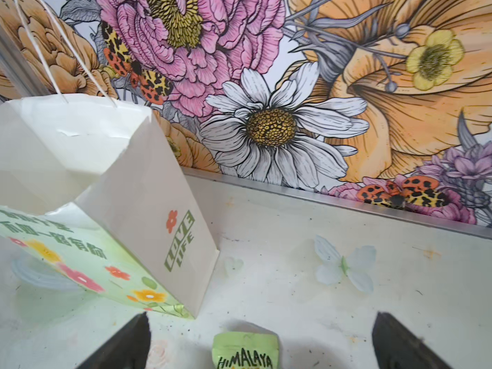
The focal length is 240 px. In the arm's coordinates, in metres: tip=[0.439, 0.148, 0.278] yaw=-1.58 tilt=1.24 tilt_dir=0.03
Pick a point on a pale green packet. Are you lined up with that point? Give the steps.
Pale green packet: at (246, 354)
Where the gripper would land if lowered straight down: below the picture
Offset right in the picture: about -0.040 m
Offset up in the picture: about 0.042 m
Picture right, in the arm's axes = (cos(yaw), sin(yaw)) = (cos(-1.58), sin(-1.58)) = (-0.009, -1.000)
Picture up, in the arm's axes = (-sin(yaw), cos(yaw)) = (1.000, -0.009)
Move = offset right * picture right + offset up * picture up = -0.040 * (-0.009, -1.000) + 0.042 * (1.000, -0.009) = (0.042, 0.040) m
New position = tip + move = (0.439, 0.148) + (0.042, 0.040) = (0.481, 0.188) m
Length of the move = sqrt(0.042^2 + 0.040^2) = 0.058 m
Lined up (within 0.02 m)? 0.058 >= 0.02, so no
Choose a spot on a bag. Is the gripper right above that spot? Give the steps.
Bag: at (61, 170)
Where the gripper would land if lowered straight down: below the picture
Offset right in the picture: about -0.296 m
Offset up in the picture: about 0.231 m
Picture right, in the arm's axes = (cos(yaw), sin(yaw)) = (cos(-1.58), sin(-1.58)) = (-0.009, -1.000)
Picture up, in the arm's axes = (-sin(yaw), cos(yaw)) = (1.000, -0.009)
Move = offset right * picture right + offset up * picture up = -0.296 * (-0.009, -1.000) + 0.231 * (1.000, -0.009) = (0.234, 0.294) m
New position = tip + move = (0.439, 0.148) + (0.234, 0.294) = (0.673, 0.442) m
Length of the move = sqrt(0.234^2 + 0.294^2) = 0.376 m
Lined up (within 0.02 m)? 0.376 >= 0.02, so no
